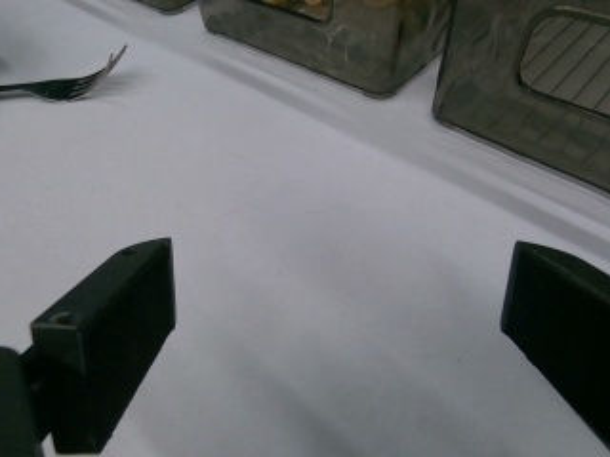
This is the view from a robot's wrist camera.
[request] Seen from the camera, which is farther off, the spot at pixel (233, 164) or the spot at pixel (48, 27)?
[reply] spot at pixel (48, 27)
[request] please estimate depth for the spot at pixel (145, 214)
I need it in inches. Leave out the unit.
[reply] 7.0
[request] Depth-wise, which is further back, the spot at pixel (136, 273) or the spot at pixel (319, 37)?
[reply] spot at pixel (319, 37)
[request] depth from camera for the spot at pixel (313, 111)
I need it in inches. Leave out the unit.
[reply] 8.3
